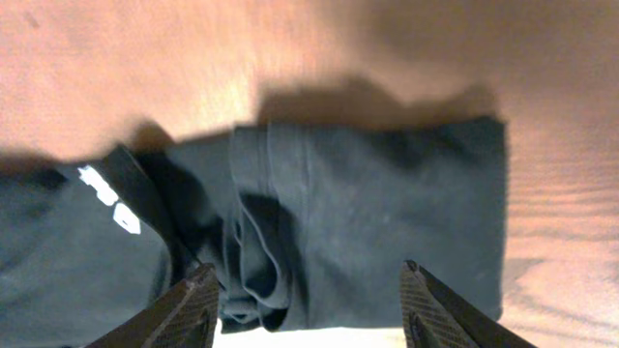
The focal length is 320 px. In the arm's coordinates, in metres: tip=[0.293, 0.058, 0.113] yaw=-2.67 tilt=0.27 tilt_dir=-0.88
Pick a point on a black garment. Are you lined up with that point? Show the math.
Black garment: pixel (306, 206)
Spot straight below the gripper: (317, 202)
Error right in the image: about -0.007 m
Error up in the image: about -0.003 m
Image right, in the arm's axes = (cos(yaw), sin(yaw)) = (cos(-2.67), sin(-2.67)) = (-0.891, -0.454)
Image up, in the arm's axes = (-sin(yaw), cos(yaw)) = (0.454, -0.891)
Move = error right * image right + error up * image up = -0.007 * (-0.891, -0.454) + (-0.003) * (0.454, -0.891) = (0.005, 0.006) m
Target = tip + move = (0.293, 0.058) + (0.005, 0.006) = (0.298, 0.064) m
Length of the move = sqrt(0.005^2 + 0.006^2) = 0.008 m
Lined up (within 0.02 m)? 0.008 < 0.02, so yes
